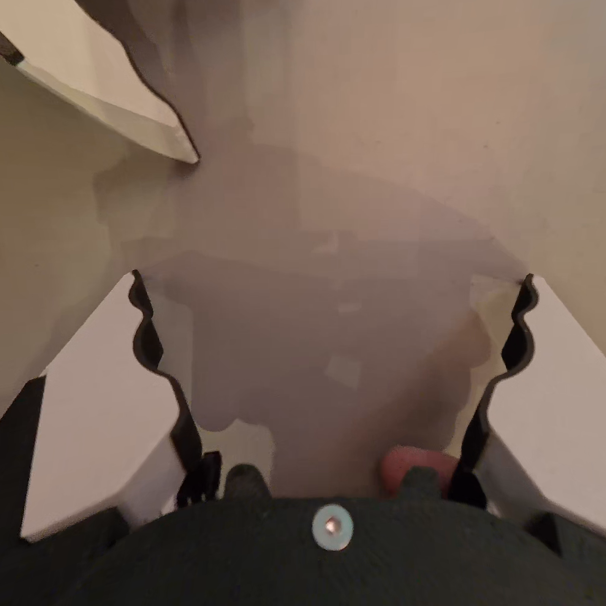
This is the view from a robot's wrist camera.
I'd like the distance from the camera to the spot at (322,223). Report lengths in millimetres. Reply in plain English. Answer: About 141 mm from the camera.
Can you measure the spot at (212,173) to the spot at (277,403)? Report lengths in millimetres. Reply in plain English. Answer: Around 99 mm.
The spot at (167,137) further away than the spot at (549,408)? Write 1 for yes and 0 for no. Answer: 1
